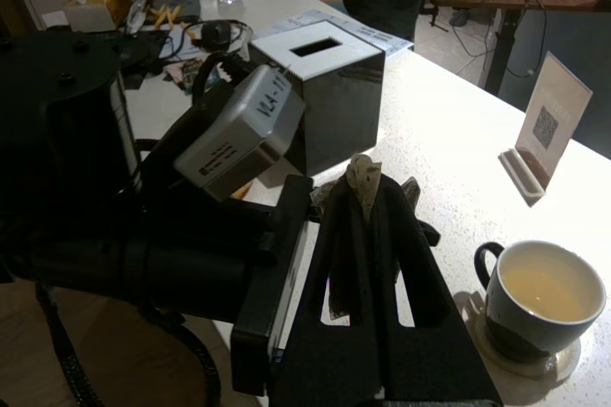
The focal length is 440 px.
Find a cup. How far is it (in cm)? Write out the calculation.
Pixel: (542, 285)
Edge pixels: (533, 240), (552, 354)
Apparent span = √((552 − 533)² + (354 − 240)²) = 116 px
Actual span ≈ 10.4 cm
Depth = focal length × actual span ÷ apparent span = 440 × 10.4 ÷ 116 = 39.4 cm
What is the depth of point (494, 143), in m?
0.682
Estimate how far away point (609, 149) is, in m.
1.670
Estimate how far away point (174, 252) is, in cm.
21.2
